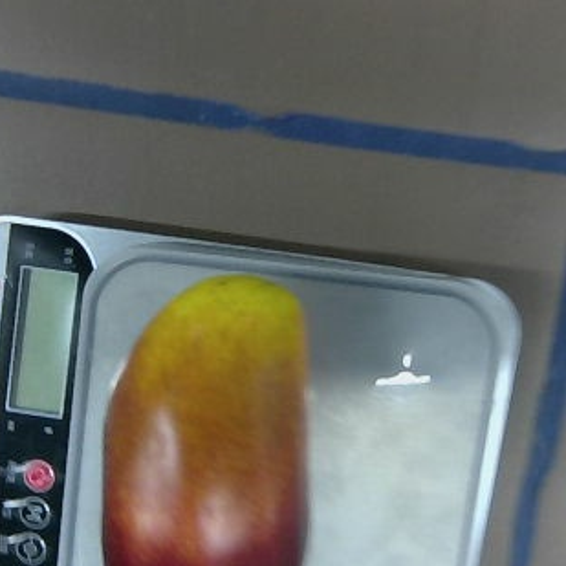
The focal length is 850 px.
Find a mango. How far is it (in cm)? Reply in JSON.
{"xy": [228, 563], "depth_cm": 24.4}
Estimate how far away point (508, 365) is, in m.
0.293
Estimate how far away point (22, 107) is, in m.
0.322
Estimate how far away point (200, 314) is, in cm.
25.3
